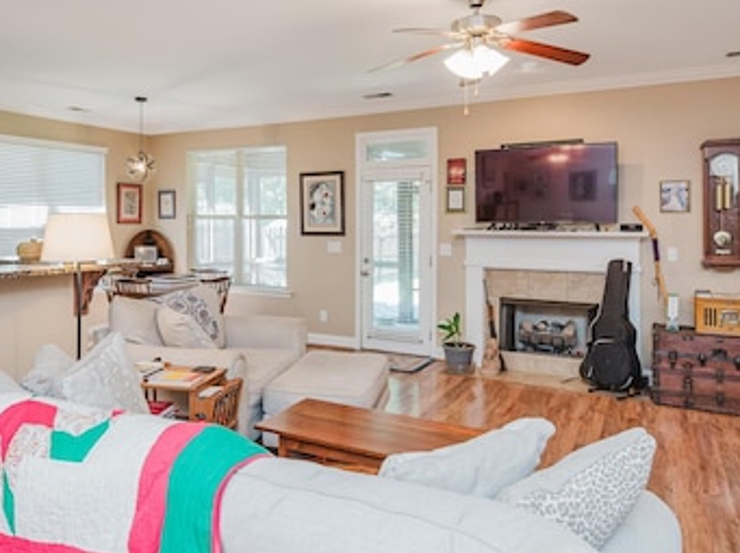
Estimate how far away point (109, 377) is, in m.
1.884
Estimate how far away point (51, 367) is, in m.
1.884
